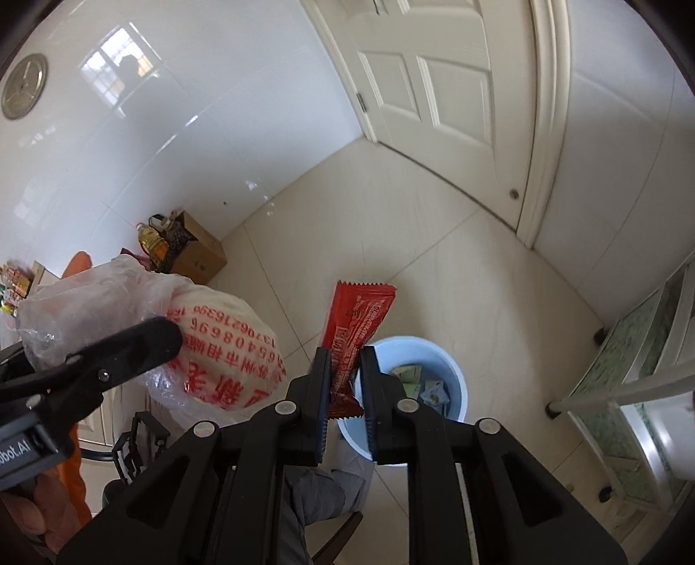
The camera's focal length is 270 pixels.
(1) Is it the case that the spot at (476, 368) lies farther from the camera than the spot at (182, 203)? Reply YES or NO.
Solution: NO
(2) Estimate how far the spot at (476, 368) lies from the spot at (355, 344) in the physical scene. Measure in centimeters. Leave out the unit.
Solution: 69.8
(3) Depth to the spot at (481, 380), please. Measure in centimeters. Leave out the unit.
Solution: 64.6
(4) Farther one, the spot at (355, 344) or the spot at (491, 277)?
Solution: spot at (491, 277)
(5) Give me the depth of the spot at (370, 114). Measure in centimeters. Leave out the unit.
Solution: 108.8
(6) Taking depth into account, what's the distance between the spot at (370, 114) and the spot at (182, 203) (centimeters)? Leave out the unit.
Solution: 99.4
(7) 50 cm — is the spot at (367, 468) closer than that to the camera? Reply YES or NO.
Solution: NO
